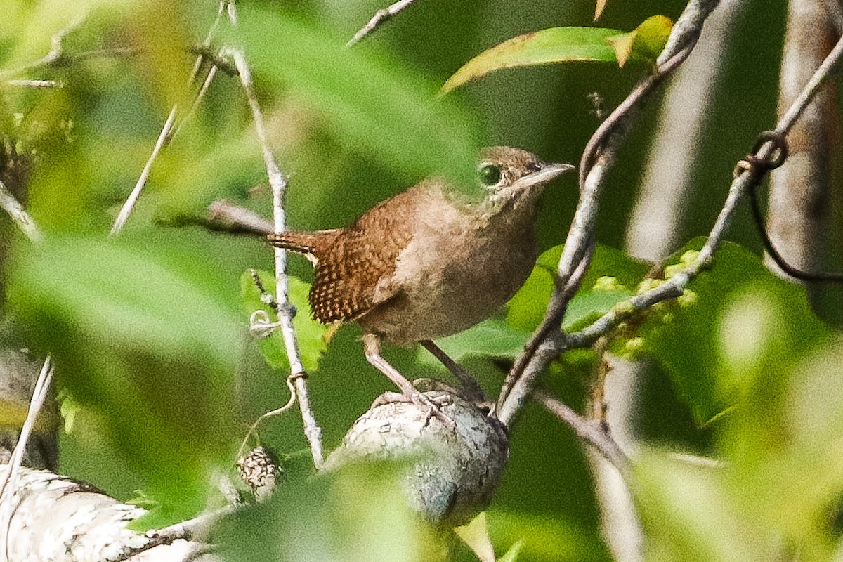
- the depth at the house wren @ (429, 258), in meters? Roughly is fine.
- 0.46 m.
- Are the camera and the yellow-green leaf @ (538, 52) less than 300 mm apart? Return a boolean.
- False
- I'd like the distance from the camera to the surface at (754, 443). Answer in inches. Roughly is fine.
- 11 in.
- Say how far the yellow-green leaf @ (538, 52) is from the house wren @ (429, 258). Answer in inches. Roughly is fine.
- 4 in.
